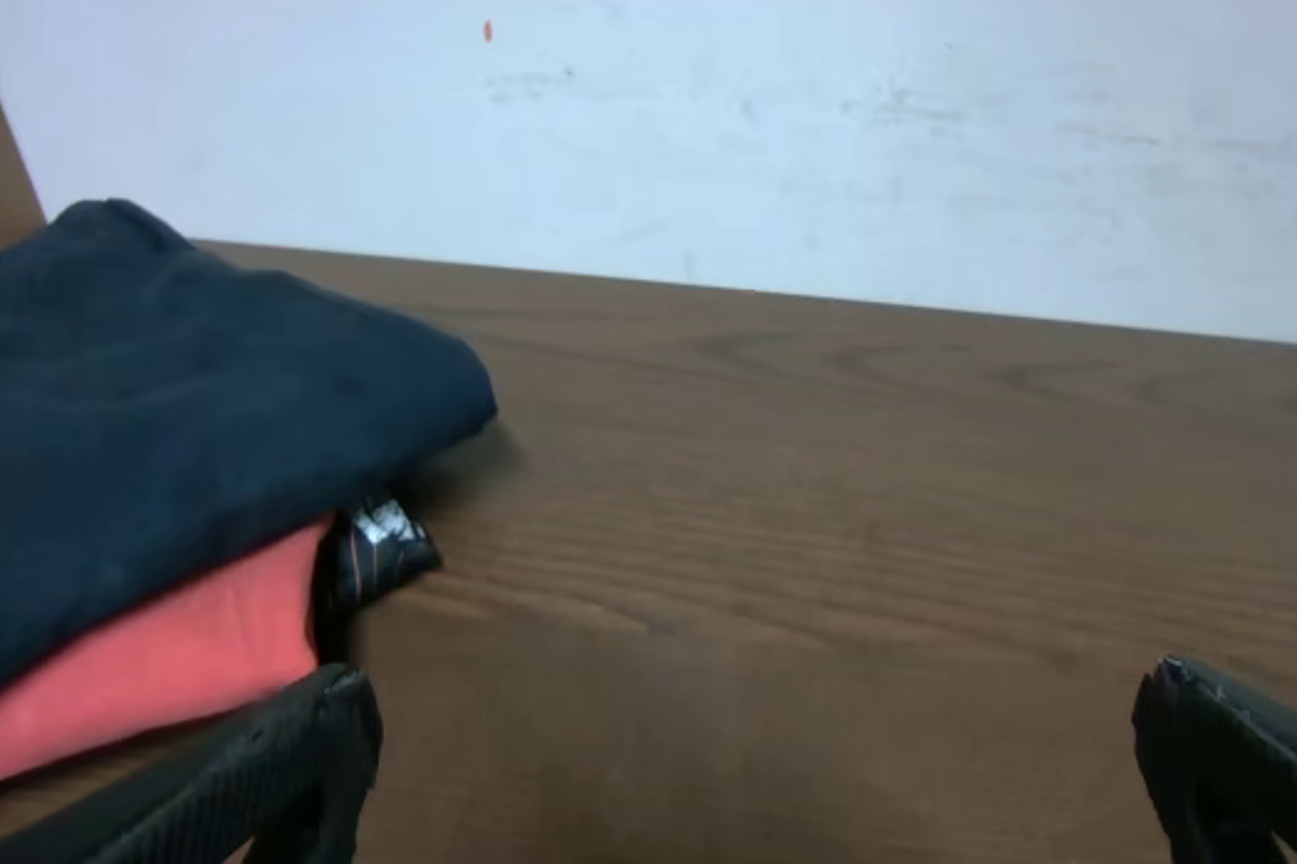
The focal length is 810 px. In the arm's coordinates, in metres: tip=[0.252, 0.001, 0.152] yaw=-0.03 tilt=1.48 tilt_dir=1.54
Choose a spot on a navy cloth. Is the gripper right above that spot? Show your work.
Navy cloth: pixel (201, 397)
Where the gripper would land: below the picture
Offset right in the picture ~ -0.193 m
Offset up in the picture ~ 0.183 m
Picture right, in the arm's axes = (cos(yaw), sin(yaw)) = (cos(-0.03), sin(-0.03)) = (1.000, -0.030)
Picture up, in the arm's axes = (-sin(yaw), cos(yaw)) = (0.030, 1.000)
Move = offset right * picture right + offset up * picture up = -0.193 * (1.000, -0.030) + 0.183 * (0.030, 1.000) = (-0.188, 0.189) m
New position = tip + move = (0.252, 0.001) + (-0.188, 0.189) = (0.064, 0.190) m
Distance to move = sqrt((-0.188)**2 + 0.189**2) = 0.267 m
Lined up (within 0.02 m)? 0.267 >= 0.02, so no
